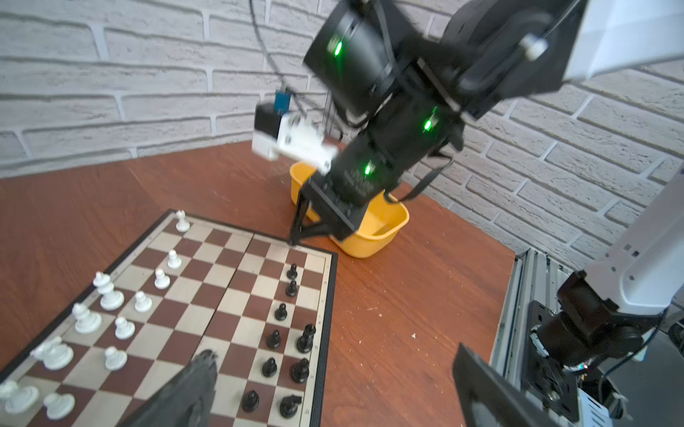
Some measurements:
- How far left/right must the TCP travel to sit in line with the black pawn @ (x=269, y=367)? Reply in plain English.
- Roughly 0.071m to the left for the black pawn @ (x=269, y=367).
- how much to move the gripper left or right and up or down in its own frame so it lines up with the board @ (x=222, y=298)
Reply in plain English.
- The alignment correction needed for the board @ (x=222, y=298) in the gripper frame is 0.145m to the left and 0.135m down.
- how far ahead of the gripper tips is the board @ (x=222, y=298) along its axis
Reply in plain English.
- Still 0.179m.
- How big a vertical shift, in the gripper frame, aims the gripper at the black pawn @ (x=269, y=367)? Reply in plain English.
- Offset is 0.162m down.
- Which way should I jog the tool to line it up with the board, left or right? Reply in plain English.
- Easy: left.
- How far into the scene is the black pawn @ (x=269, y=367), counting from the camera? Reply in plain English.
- It's about 0.263m away.
